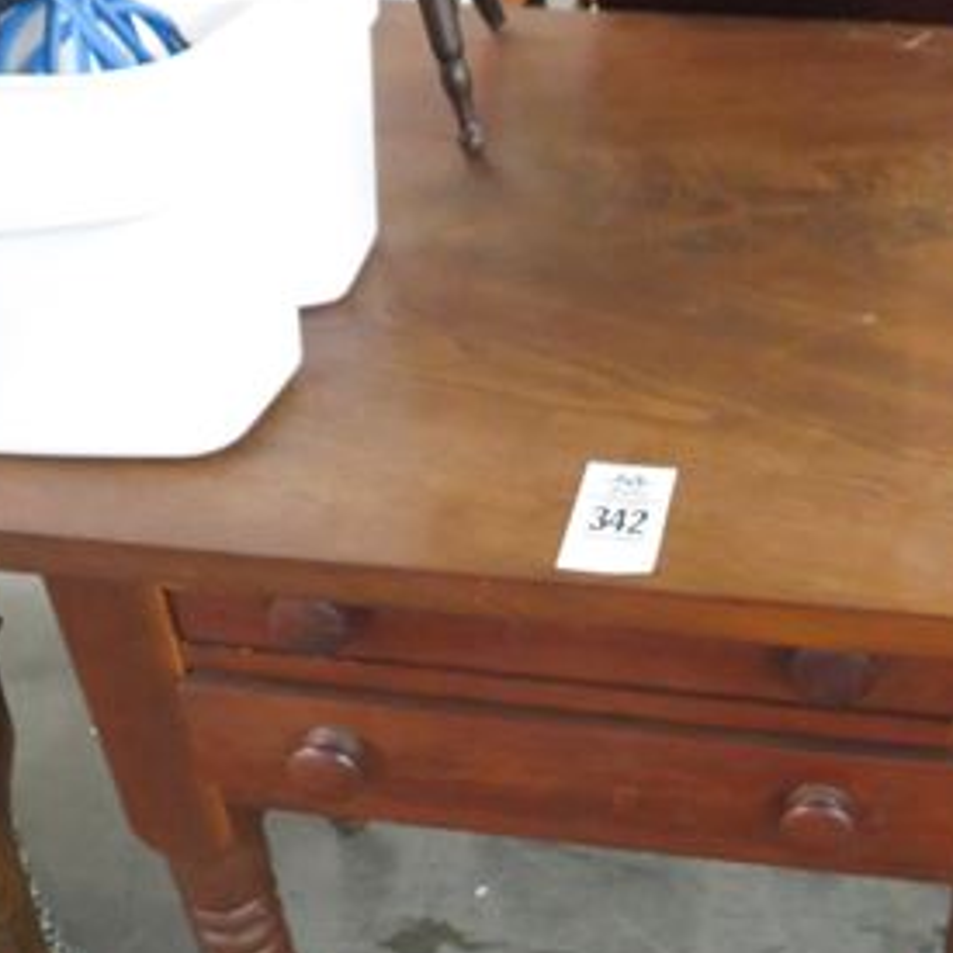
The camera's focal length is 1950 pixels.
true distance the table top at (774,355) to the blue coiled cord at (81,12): 15.4 inches
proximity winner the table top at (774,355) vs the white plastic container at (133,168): The white plastic container
